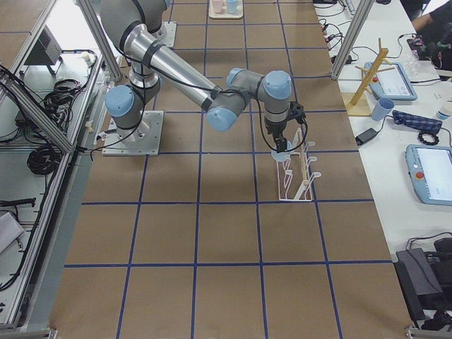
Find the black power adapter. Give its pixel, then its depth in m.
(365, 136), 1.279 m
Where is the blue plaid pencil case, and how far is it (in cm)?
(404, 119), 131.9 cm
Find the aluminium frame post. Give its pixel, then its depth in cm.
(361, 12), 110.3 cm
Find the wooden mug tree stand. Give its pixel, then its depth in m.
(359, 103), 1.397 m
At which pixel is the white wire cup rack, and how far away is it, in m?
(294, 177), 1.107 m
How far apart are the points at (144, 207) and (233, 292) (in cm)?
47.1
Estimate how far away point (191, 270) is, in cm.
93.1
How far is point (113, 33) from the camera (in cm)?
68.1
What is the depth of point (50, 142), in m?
1.924
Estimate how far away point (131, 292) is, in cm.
89.8
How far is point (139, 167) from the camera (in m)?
1.144
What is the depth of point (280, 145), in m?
0.896
